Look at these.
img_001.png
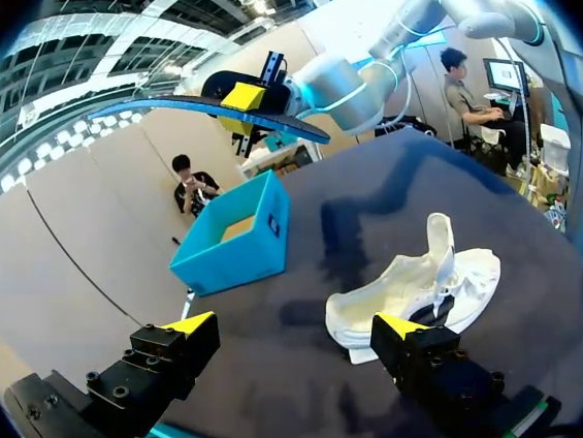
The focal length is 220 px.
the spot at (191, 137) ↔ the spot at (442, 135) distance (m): 2.82
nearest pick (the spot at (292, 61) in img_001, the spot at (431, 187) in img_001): spot at (431, 187) in img_001
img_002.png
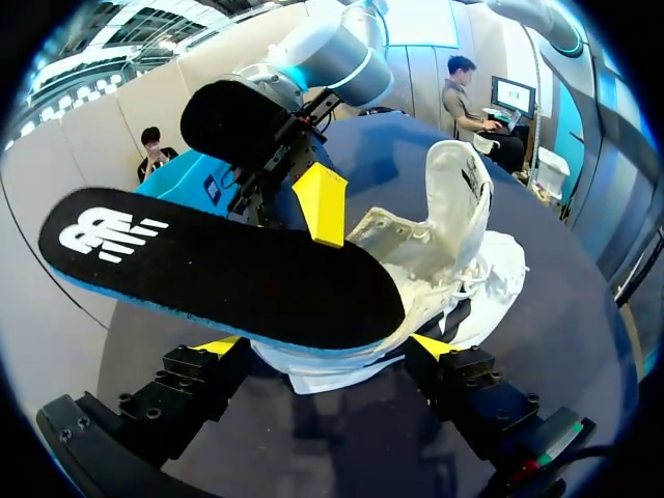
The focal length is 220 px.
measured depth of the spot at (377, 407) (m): 0.16
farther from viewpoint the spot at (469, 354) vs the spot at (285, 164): spot at (285, 164)
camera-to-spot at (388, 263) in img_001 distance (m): 0.39
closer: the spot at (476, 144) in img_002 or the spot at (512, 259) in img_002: spot at (512, 259) in img_002
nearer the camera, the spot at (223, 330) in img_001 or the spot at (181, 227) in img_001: spot at (223, 330) in img_001
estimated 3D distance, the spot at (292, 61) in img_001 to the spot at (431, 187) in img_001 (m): 2.11
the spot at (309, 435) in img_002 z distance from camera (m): 0.15
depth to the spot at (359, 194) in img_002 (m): 0.39
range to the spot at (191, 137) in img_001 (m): 2.32
